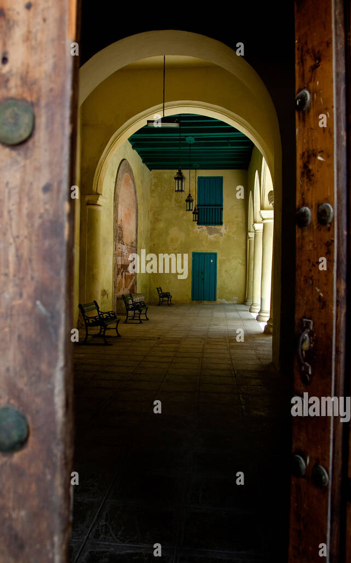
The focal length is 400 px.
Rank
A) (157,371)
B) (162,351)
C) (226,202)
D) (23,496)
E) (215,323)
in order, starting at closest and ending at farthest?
1. (23,496)
2. (157,371)
3. (162,351)
4. (215,323)
5. (226,202)

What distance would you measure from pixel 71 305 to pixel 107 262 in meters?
10.9

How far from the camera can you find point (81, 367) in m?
5.77

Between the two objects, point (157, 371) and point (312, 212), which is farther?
point (157, 371)

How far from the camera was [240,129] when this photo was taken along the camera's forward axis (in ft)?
30.0

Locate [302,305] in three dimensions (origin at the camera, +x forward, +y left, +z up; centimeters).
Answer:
(118, -37, -7)

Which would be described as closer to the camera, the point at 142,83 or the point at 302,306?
the point at 302,306

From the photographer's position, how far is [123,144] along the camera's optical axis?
43.2 ft

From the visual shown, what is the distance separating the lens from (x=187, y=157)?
1646cm

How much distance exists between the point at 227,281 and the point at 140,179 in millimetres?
6212

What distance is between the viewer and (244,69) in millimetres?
5145

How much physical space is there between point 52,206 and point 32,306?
19 centimetres

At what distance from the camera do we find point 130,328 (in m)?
10.1

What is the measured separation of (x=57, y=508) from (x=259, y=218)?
47.3 ft

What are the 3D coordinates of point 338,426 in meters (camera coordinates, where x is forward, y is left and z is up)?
(1.09, -0.44, -0.39)

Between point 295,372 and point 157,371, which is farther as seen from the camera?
point 157,371

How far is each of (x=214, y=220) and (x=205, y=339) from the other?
11.3 metres

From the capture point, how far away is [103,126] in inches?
367

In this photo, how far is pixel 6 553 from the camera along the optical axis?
0.75 meters

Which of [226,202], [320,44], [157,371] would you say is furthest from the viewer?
[226,202]

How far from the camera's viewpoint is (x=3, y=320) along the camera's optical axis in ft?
2.51

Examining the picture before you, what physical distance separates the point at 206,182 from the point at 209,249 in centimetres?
311

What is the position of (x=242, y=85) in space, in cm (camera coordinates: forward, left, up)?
(881, -144, 424)
